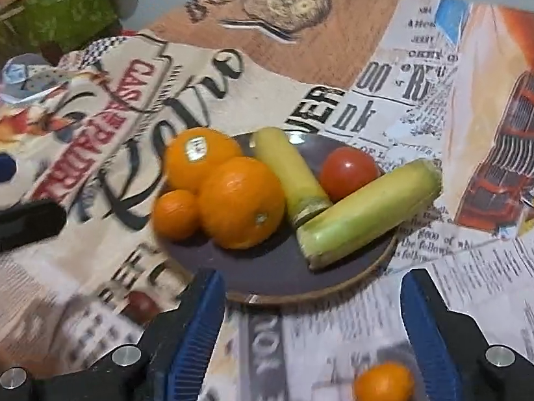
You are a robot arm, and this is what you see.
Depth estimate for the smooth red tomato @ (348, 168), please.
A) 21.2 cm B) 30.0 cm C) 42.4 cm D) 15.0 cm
B)
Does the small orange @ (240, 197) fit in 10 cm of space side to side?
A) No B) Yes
B)
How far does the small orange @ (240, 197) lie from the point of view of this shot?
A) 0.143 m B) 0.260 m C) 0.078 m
B)
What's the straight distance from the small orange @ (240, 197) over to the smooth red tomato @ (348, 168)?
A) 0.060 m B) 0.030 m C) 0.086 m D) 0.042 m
C)
